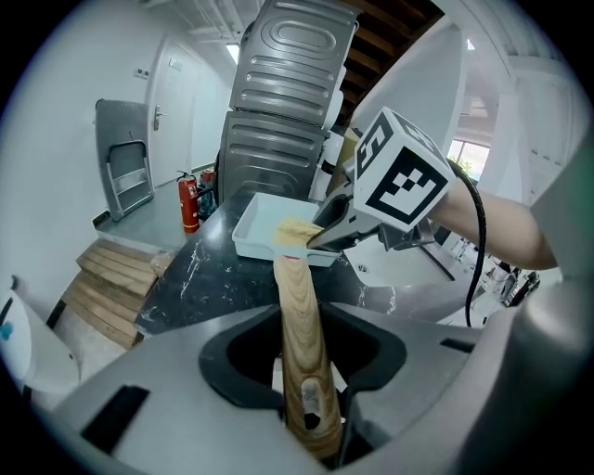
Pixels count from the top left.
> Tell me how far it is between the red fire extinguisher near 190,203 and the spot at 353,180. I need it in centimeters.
112.5
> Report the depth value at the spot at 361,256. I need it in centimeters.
29.4
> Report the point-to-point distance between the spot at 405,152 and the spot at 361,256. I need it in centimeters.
25.5
